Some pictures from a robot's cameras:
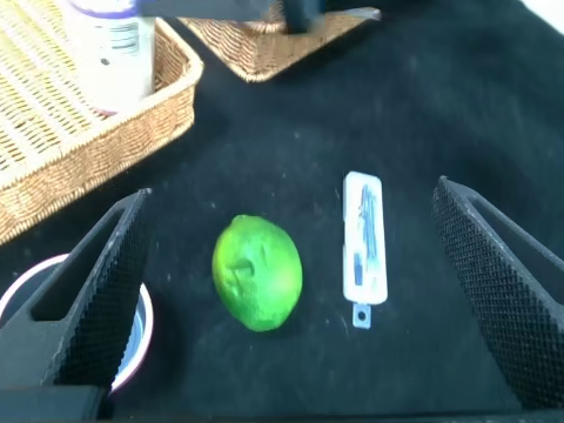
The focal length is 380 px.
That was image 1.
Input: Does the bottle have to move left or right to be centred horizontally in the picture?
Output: Right.
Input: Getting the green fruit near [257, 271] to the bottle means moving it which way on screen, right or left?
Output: Left.
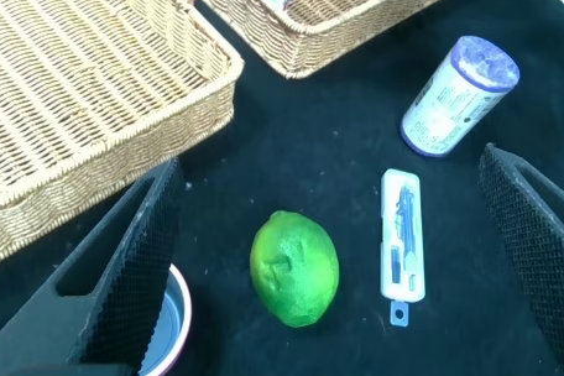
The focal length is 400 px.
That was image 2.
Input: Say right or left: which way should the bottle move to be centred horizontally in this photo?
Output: Left.
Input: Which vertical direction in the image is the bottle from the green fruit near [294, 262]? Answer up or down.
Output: Up.
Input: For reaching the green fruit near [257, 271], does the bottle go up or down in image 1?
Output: Down.
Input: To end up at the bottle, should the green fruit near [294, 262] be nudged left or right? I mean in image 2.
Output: Right.
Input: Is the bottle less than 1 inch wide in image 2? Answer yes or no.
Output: No.
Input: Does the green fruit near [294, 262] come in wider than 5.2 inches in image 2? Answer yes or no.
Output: No.
